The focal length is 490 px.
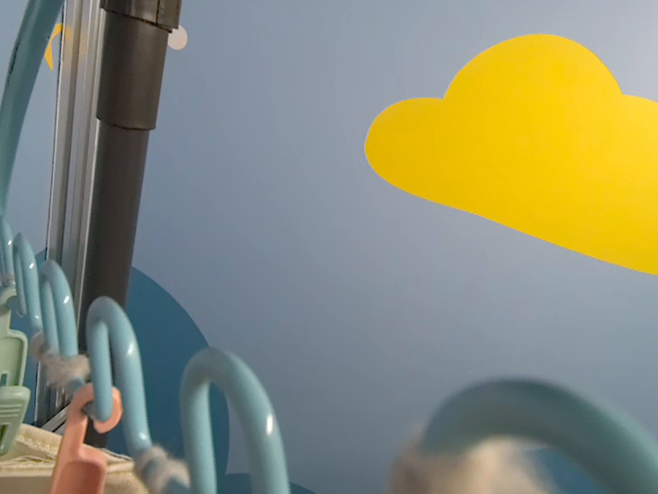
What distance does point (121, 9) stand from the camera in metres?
0.20

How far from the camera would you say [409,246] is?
51.3cm

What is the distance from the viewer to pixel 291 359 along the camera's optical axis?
58.1 cm

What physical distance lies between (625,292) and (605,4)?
9.71 inches

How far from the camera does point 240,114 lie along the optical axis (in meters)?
0.51

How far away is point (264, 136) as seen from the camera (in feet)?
1.69

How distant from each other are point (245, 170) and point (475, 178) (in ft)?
0.79

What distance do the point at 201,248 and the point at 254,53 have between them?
213 millimetres

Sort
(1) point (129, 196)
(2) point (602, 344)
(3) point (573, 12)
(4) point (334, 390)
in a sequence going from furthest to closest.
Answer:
(4) point (334, 390), (2) point (602, 344), (3) point (573, 12), (1) point (129, 196)

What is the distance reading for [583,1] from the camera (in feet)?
1.39

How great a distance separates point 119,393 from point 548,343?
0.47 metres

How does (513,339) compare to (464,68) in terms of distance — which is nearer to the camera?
(464,68)

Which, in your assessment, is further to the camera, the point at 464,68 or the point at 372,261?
the point at 372,261

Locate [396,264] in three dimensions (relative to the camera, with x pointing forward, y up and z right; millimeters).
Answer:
(521, -18, 70)

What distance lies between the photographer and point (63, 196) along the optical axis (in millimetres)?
566

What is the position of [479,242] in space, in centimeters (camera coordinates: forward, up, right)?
(49.7, 0.4, 15.0)

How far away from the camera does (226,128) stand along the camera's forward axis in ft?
1.71
